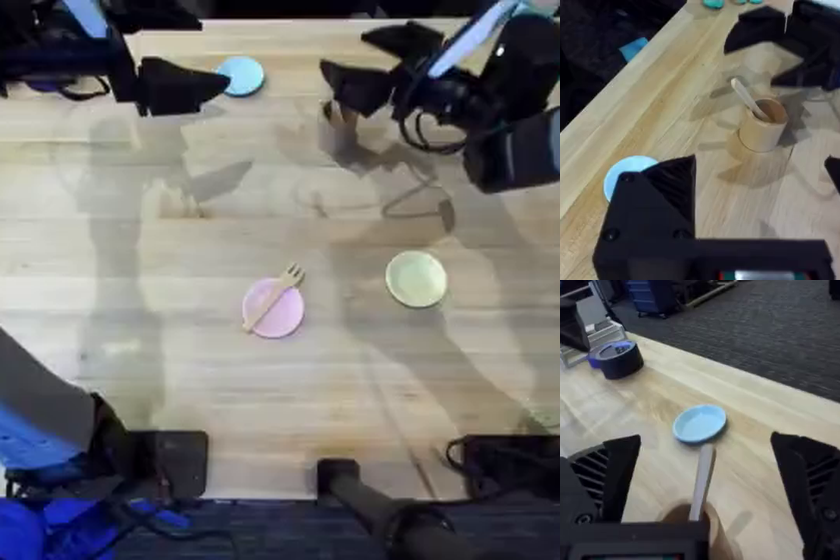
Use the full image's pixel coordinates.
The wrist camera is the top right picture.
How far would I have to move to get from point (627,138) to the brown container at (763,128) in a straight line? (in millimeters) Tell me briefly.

Measured in 3D, the distance from point (627,138) to the brown container at (763,128) is 195 millimeters.

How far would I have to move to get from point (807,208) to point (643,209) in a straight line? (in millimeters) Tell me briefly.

Measured in 3D, the distance from point (807,208) to point (643,209) is 297 millimeters.

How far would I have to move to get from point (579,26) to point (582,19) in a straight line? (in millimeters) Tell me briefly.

Measured in 3D, the distance from point (579,26) to point (582,19) is 90 millimeters.

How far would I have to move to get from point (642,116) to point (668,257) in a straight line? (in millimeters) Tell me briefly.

Measured in 3D, the distance from point (642,116) to point (668,257) is 365 millimeters.

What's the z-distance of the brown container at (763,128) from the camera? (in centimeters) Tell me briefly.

The z-distance from the camera to the brown container at (763,128) is 37.0 centimeters.

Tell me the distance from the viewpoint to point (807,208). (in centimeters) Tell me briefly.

The distance between the lens and point (807,208) is 36.2 centimeters.

